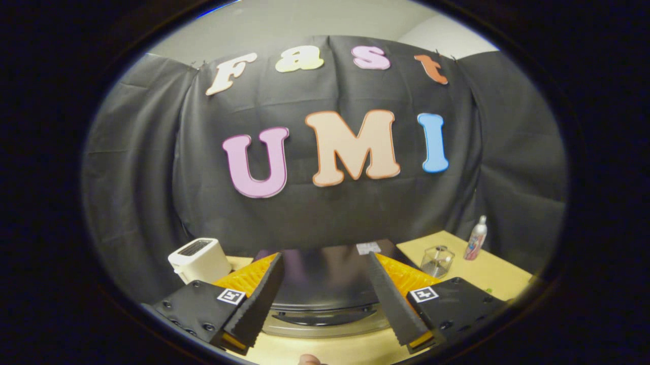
**Question:** What's the depth of pixel (199, 135) in this frame?
**Answer:** 57.2 cm

**Question:** In this image, is the white pop-up toaster at (199, 259) over 20 cm away from the camera? Answer yes or no.
**Answer:** yes

**Question:** Is pixel (391, 194) less than 41 cm away from where the picture was taken? Answer yes or no.
**Answer:** no

**Question:** So how far away from us is pixel (458, 134) in this picture?
**Answer:** 62.5 cm

**Question:** Estimate the real-world distance between pixel (441, 129) and the white pop-up toaster at (199, 259).
**Answer:** 110.5 cm

